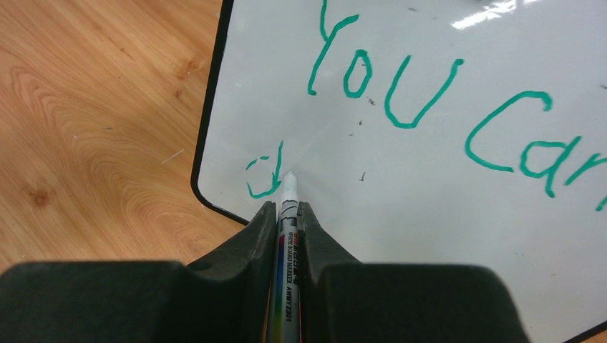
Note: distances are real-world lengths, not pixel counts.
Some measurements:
Operator: Please estimate how far pixel 396,138 lies from pixel 270,74. No need to be exact.
Robot: roughly 8 cm
Operator: How much distance separates the camera from pixel 30,120? No need to be exact.
Robot: The camera is 26 cm from pixel 30,120.
Operator: Who's closer to the camera, pixel 201,239 or pixel 257,217?
Robot: The nearer one is pixel 257,217.
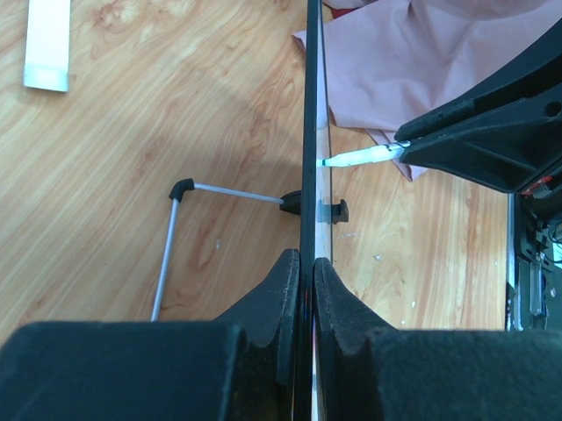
Operator: Please estimate how far pixel 118,218 lies from pixel 18,254. No need to be exact.
Robot: roughly 7 cm
Operator: How much distance separates the camera from pixel 28,125? No need to be exact.
Robot: The camera is 31 cm from pixel 28,125.
Operator: Who's closer to the camera, pixel 76,157 or pixel 18,254?
Robot: The nearer one is pixel 18,254.
